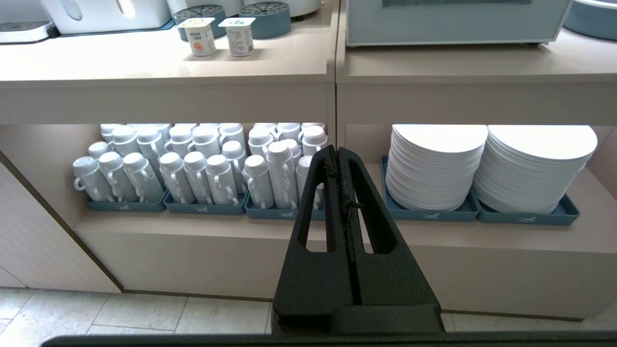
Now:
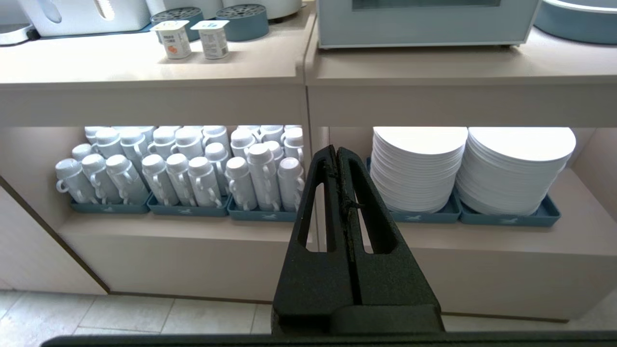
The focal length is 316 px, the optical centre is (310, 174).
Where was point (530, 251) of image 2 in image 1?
[549, 250]
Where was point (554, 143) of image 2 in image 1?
[575, 141]
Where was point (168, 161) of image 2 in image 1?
[186, 159]
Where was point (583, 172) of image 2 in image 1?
[600, 173]
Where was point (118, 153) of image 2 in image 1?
[134, 150]
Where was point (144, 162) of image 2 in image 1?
[162, 160]
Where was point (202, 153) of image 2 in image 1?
[219, 151]
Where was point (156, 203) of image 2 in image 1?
[172, 201]
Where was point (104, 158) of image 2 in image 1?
[121, 156]
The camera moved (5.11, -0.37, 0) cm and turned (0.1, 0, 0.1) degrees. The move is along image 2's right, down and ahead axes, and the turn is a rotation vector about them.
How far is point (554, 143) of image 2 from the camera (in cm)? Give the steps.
Match in image 1: (575, 141)
Lens distortion: small
With the camera's turn undone = (575, 141) rotated by (-0.1, 0, -0.1) degrees = (575, 141)
Disparity in x = 575 - 554 = 21 px
Pixels from centre = 575 - 310 = 265 px
Depth = (focal length · move right - pixels from centre · move ahead) / disparity = (316 · 5.11 - 265 · 0) / 21 = (1614.76 - 0) / 21 = 1614.76 / 21 = 76.9 cm
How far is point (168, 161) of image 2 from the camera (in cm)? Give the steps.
Match in image 1: (186, 159)
Lens distortion: small
With the camera's turn undone = (186, 159) rotated by (-0.1, 0, -0.1) degrees = (186, 160)
Disparity in x = 186 - 168 = 18 px
Pixels from centre = 186 - 310 = -124 px
Depth = (focal length · move right - pixels from centre · move ahead) / disparity = (316 · 5.11 - (-124) · 0) / 18 = (1614.76 - 0) / 18 = 1614.76 / 18 = 89.7 cm
